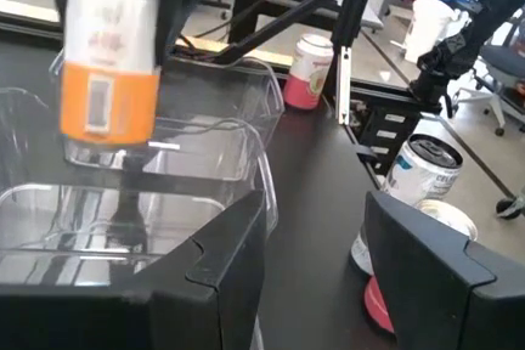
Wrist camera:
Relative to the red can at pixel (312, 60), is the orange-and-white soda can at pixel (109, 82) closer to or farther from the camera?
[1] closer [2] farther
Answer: 1
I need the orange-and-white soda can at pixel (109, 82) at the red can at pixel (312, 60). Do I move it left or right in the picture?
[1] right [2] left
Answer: 1
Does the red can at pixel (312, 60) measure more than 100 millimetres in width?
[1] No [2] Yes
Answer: 1
